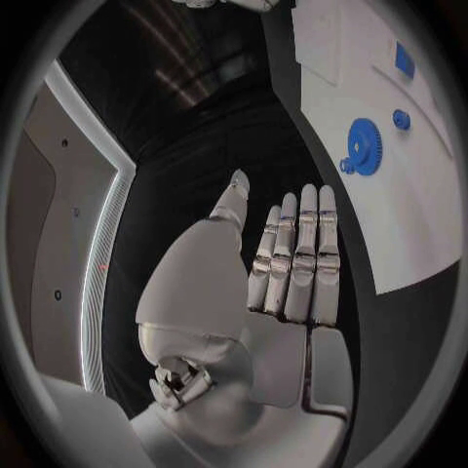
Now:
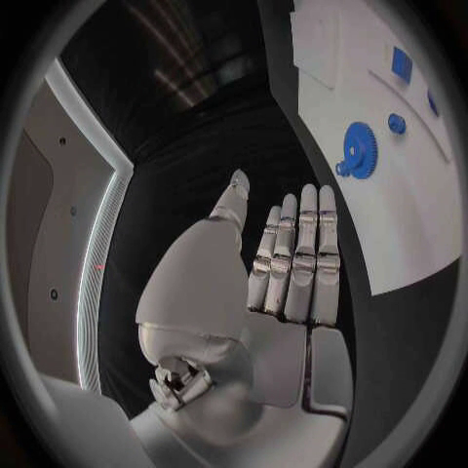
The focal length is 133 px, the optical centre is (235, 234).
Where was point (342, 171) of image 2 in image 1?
[346, 167]
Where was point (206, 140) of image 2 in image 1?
[208, 139]
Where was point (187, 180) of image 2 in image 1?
[190, 180]
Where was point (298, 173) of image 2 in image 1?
[301, 170]
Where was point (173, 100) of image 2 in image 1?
[174, 100]
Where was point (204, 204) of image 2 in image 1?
[204, 204]
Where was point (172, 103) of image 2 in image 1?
[173, 103]
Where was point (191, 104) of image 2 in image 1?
[193, 103]
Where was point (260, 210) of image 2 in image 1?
[261, 209]
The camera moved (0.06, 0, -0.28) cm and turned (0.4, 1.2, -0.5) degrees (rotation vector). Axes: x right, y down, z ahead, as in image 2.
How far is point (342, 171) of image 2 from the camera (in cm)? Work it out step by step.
Same point in image 1: (346, 167)
Lens distortion: too large to triangulate
Depth ≈ 14.4 cm
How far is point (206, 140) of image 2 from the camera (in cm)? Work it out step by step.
Same point in image 1: (208, 139)
Lens distortion: too large to triangulate
Depth ≈ 105.9 cm
